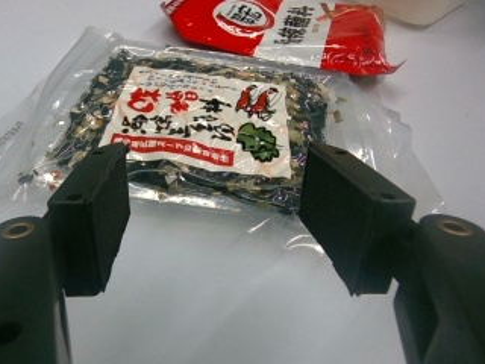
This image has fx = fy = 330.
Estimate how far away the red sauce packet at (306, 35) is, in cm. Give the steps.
Real size ≈ 18.5 cm
Endpoints: (175, 25), (383, 41)
Size in the image = √((383 − 175)² + (41 − 25)²) = 209 px
Depth = focal length × real size ÷ size in the image = 330 × 18.5 ÷ 209 = 29.2 cm
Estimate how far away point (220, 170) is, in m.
0.194
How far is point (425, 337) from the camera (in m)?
0.063
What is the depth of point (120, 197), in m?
0.102
